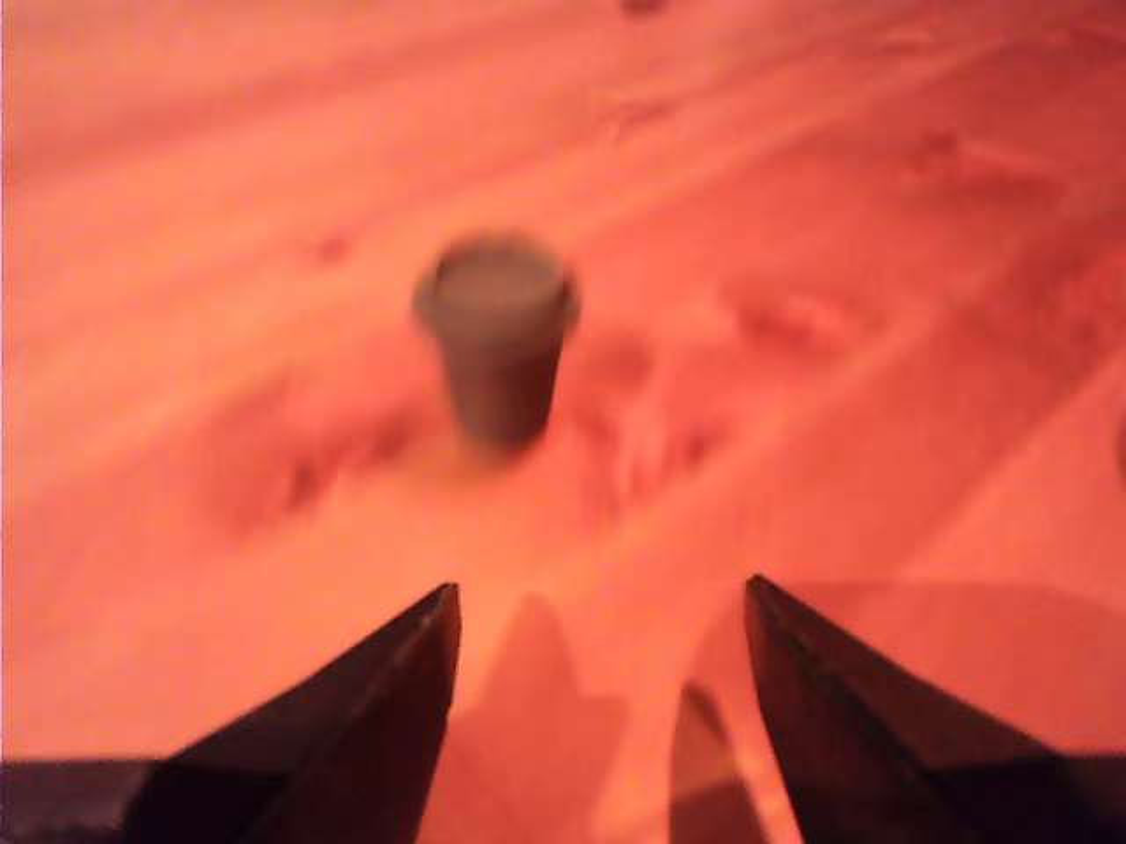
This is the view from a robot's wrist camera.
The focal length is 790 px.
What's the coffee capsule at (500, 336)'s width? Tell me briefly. Just about 3.2 cm.
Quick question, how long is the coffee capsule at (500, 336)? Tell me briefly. Around 4.6 cm long.
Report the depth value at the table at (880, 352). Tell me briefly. Depth: 21.7 cm.
